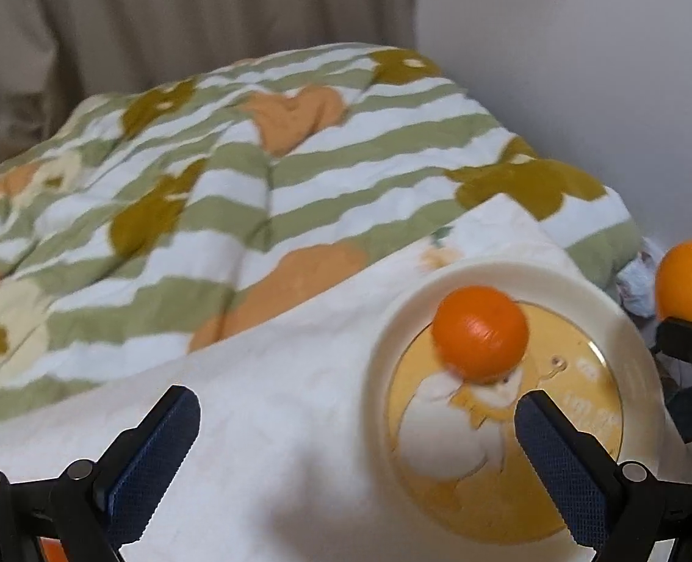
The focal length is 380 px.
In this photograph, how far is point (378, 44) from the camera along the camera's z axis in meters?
1.18

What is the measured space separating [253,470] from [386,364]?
0.342ft

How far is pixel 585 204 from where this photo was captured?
41.9 cm

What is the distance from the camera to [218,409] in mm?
224

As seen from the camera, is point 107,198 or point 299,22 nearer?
point 107,198

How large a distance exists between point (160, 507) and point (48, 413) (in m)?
0.14

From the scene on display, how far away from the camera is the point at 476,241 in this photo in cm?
28.5

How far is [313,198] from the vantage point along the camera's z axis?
1.990ft

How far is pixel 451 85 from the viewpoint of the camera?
753 millimetres

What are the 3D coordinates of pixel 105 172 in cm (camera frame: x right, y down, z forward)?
(-53.8, -24.1, 68.9)

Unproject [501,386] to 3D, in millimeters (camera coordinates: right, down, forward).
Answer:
(97, 66, 215)

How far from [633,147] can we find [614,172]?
0.08m

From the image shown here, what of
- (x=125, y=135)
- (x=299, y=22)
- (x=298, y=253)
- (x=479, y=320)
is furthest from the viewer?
(x=299, y=22)

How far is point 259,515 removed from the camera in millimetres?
185

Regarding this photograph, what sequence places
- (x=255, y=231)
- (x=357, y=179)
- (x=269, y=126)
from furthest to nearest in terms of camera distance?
(x=269, y=126), (x=357, y=179), (x=255, y=231)

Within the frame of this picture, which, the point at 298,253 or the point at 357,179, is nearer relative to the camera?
the point at 298,253

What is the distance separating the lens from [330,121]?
2.336 feet

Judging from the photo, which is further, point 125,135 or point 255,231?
point 125,135

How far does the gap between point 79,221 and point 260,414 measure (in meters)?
0.61

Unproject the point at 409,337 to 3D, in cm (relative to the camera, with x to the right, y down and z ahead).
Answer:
(4.0, 3.5, 23.1)

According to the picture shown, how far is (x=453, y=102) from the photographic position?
0.71m

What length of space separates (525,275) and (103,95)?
1.24 metres

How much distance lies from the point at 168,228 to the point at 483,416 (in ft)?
1.65
